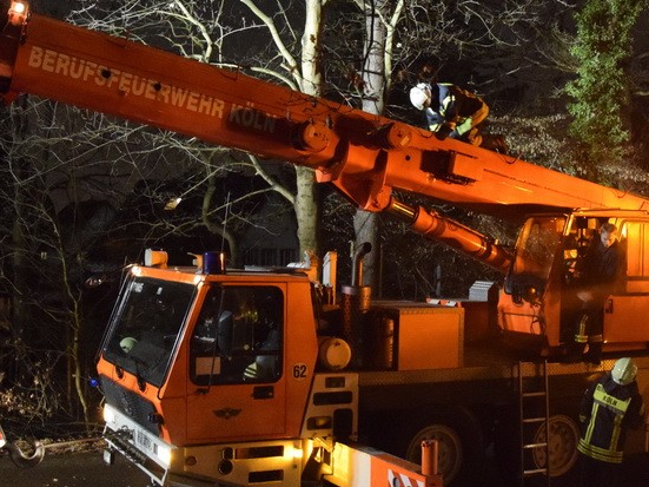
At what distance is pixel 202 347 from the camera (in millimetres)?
6526

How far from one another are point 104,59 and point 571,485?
6098 millimetres

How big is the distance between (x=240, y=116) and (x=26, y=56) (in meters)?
1.56

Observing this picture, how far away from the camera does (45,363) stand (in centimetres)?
1183

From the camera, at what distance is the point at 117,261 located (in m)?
16.6

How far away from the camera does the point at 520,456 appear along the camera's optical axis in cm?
796

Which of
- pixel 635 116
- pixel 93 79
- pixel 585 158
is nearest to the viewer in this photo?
pixel 93 79

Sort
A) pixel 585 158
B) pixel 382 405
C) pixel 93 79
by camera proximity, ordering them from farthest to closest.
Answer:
1. pixel 585 158
2. pixel 382 405
3. pixel 93 79

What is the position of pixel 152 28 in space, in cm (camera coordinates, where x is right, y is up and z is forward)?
(-224, 280, 1177)

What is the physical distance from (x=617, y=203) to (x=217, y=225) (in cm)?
680

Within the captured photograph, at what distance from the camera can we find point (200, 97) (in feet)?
20.6

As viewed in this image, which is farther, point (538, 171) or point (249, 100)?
point (538, 171)

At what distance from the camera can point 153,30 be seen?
1180 centimetres

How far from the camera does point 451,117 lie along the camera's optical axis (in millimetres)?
7614

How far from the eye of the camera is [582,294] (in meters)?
8.31

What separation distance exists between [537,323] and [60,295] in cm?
730

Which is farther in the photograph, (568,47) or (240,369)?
(568,47)

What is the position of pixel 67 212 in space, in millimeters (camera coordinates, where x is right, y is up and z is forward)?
(-3896, 466, 13754)

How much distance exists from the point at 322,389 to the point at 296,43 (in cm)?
615

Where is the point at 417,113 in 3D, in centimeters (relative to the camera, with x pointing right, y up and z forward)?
(144, 201, 1394)

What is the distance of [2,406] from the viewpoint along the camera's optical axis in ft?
38.1

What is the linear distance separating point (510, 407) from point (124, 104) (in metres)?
4.39

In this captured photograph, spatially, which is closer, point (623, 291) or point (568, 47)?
point (623, 291)
